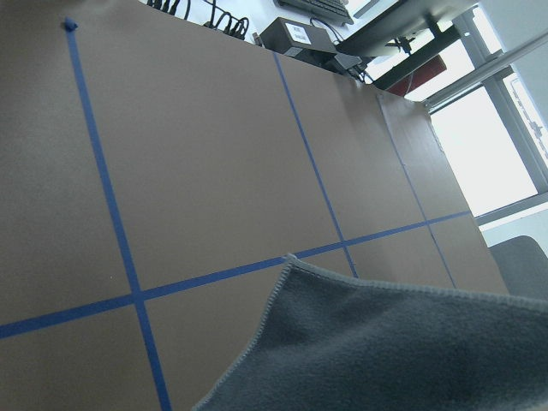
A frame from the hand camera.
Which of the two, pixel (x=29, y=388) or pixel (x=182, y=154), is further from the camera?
pixel (x=182, y=154)
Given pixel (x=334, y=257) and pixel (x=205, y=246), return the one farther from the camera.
pixel (x=334, y=257)
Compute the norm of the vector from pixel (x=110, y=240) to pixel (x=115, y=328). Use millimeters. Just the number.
89
